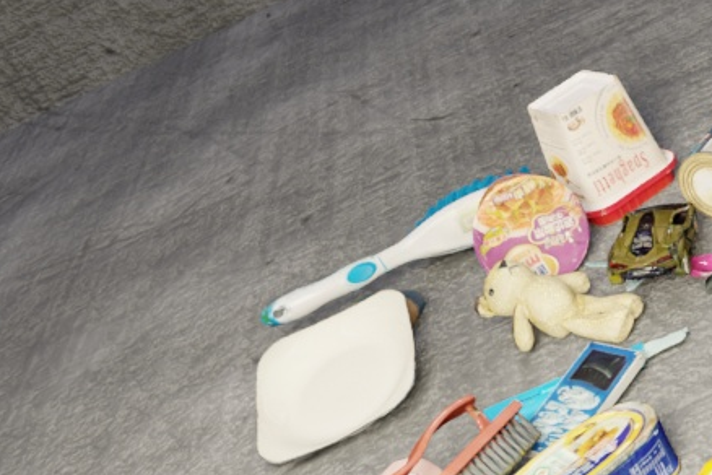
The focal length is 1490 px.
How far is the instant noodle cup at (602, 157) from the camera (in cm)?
149.7
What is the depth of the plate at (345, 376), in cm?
135.5
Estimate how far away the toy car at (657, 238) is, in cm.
130.7
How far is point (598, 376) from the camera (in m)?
1.213
